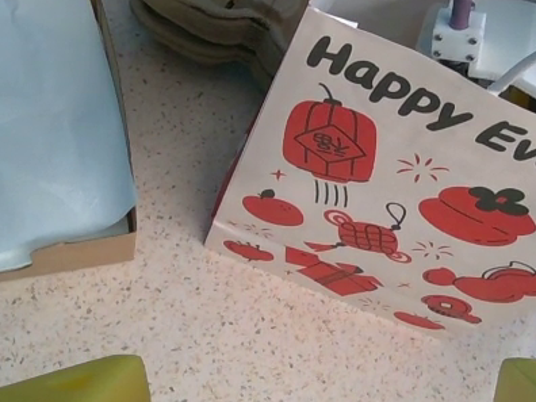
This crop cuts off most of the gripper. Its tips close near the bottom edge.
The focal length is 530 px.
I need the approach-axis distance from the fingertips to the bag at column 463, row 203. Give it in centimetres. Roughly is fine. I'd say 15 cm.
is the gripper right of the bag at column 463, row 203 No.
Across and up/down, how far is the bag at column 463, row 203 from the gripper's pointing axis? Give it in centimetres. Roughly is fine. Move the gripper 7 cm right and 4 cm down.
